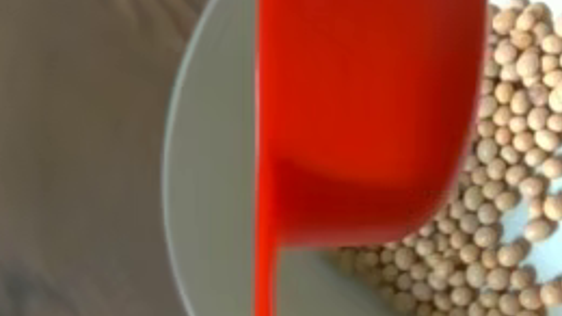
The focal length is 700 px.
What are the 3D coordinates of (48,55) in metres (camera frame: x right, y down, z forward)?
(-0.169, -0.074, 0.515)

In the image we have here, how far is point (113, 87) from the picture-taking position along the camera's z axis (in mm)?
454

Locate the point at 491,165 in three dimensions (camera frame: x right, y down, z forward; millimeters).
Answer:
(68, 3, 229)

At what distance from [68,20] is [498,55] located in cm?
35.9

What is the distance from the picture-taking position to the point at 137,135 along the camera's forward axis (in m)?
0.43

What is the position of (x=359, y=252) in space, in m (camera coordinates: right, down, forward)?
(0.029, 0.035, 0.258)

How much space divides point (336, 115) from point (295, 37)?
0.036 feet

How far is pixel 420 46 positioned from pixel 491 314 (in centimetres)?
15.1

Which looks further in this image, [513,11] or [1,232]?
[1,232]

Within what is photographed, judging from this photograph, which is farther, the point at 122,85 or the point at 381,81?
the point at 122,85

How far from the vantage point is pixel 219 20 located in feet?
0.80

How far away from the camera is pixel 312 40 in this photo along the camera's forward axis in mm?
91

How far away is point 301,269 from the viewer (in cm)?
25.6

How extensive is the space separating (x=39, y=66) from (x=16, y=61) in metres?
0.04

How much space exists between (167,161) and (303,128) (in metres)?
0.16

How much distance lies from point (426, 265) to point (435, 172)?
15.2 cm

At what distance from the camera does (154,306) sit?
1.310 feet

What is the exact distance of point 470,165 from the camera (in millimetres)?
234

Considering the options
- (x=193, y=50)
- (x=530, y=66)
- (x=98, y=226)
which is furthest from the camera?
(x=98, y=226)

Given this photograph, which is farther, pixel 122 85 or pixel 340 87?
pixel 122 85

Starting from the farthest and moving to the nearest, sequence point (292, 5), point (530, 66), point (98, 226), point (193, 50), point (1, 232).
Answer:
point (1, 232)
point (98, 226)
point (193, 50)
point (530, 66)
point (292, 5)

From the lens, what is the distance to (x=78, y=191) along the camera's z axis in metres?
0.47

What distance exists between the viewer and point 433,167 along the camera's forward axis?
0.311 ft
